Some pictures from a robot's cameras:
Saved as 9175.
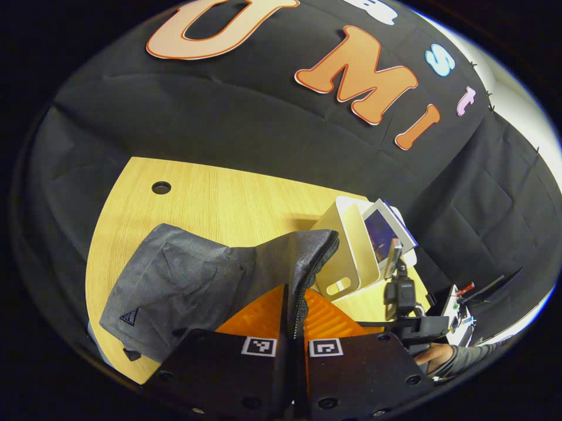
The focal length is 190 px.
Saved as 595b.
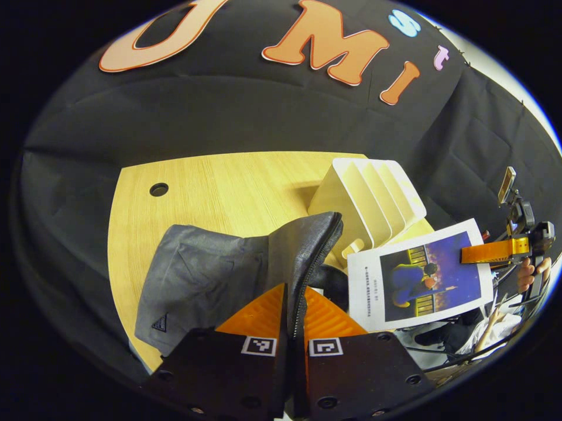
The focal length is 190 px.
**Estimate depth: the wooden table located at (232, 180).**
I'd estimate 0.557 m.

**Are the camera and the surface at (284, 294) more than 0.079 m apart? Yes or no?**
yes

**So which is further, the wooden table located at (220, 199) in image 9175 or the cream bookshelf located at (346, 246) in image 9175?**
Looks like the wooden table.

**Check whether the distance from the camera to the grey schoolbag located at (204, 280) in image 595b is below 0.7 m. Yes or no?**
yes

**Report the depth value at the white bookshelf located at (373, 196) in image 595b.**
Maybe 0.423 m.

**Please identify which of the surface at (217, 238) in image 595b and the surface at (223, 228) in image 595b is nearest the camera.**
The surface at (217, 238) in image 595b is closest.

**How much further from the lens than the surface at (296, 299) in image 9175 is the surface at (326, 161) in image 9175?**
Roughly 0.601 m farther from the camera.

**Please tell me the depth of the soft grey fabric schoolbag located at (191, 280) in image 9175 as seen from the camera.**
It's about 0.303 m away.

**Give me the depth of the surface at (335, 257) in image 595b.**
It's roughly 0.464 m from the lens.

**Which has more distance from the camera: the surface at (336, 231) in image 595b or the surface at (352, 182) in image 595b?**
The surface at (352, 182) in image 595b is the farther one.

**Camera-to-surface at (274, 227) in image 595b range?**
Estimated at 0.481 m.

